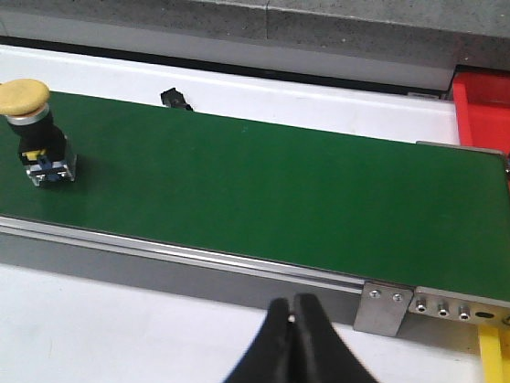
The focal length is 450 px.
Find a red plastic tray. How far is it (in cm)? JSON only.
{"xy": [492, 102], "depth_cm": 54.2}
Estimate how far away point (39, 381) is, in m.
0.323
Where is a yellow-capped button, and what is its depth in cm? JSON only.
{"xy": [23, 96], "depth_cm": 30.7}
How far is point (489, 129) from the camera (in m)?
0.520
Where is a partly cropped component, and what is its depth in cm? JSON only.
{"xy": [47, 157], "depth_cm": 33.1}
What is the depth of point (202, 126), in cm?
40.3
